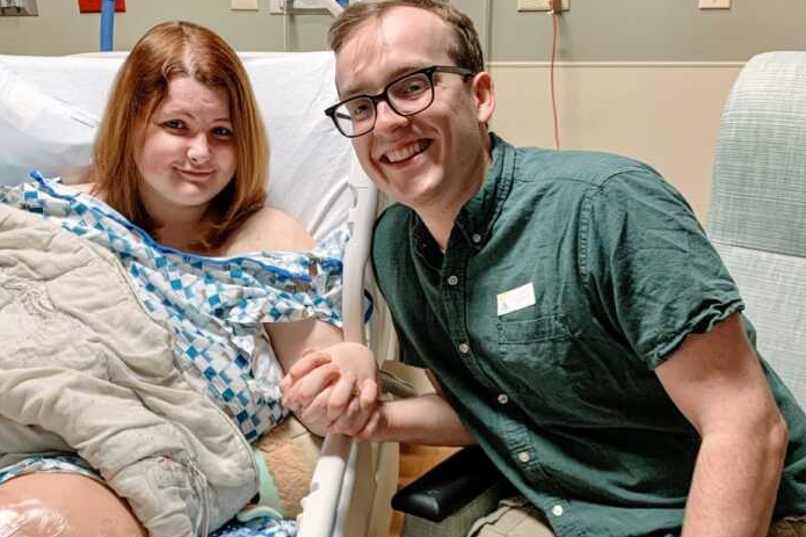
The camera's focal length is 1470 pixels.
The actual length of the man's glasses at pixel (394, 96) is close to 0.15 m.
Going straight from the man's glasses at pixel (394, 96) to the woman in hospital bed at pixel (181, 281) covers 0.38 m.
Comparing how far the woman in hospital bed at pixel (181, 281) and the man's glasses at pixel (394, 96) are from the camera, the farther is the woman in hospital bed.
